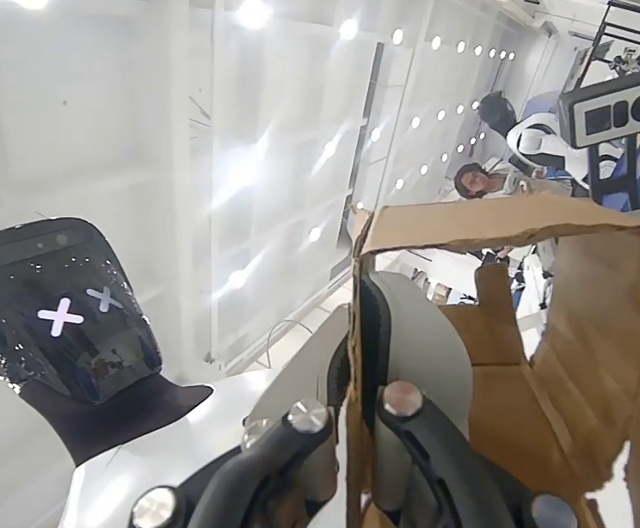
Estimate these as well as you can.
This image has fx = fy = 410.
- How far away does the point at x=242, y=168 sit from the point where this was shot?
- 4.58 m.
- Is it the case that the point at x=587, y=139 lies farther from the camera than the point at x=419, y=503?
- Yes.
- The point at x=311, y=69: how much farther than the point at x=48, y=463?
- 1.09 m.
